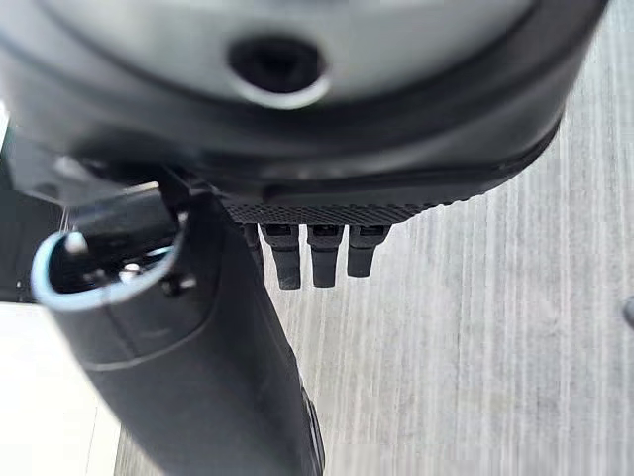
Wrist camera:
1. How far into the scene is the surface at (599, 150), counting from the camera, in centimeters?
44.7
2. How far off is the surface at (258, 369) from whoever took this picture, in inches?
2.7
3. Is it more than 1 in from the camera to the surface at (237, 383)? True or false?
true
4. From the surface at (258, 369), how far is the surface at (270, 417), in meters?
0.016
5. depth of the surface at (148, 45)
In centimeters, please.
4.1
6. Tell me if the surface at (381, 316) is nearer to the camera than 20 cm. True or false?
false
